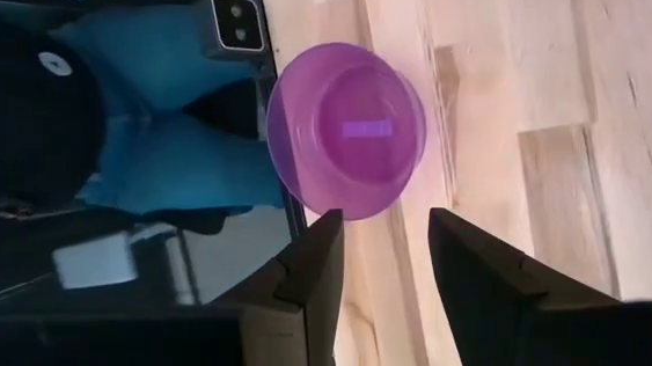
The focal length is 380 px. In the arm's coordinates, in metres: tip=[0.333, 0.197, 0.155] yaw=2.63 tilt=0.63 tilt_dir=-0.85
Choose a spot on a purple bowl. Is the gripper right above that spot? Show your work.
Purple bowl: at (348, 132)
Going straight down, the gripper lands at: (516, 155)
Offset right in the picture: about -0.125 m
Offset up in the picture: about 0.009 m
Picture right, in the arm's axes = (cos(yaw), sin(yaw)) = (cos(2.63), sin(2.63)) = (-0.872, 0.490)
Picture up, in the arm's axes = (-sin(yaw), cos(yaw)) = (-0.490, -0.872)
Move = offset right * picture right + offset up * picture up = -0.125 * (-0.872, 0.490) + 0.009 * (-0.490, -0.872) = (0.105, -0.069) m
New position = tip + move = (0.333, 0.197) + (0.105, -0.069) = (0.438, 0.128) m
Length of the move = sqrt(0.105^2 + (-0.069)^2) = 0.126 m
Lined up (within 0.02 m)? 0.126 >= 0.02, so no
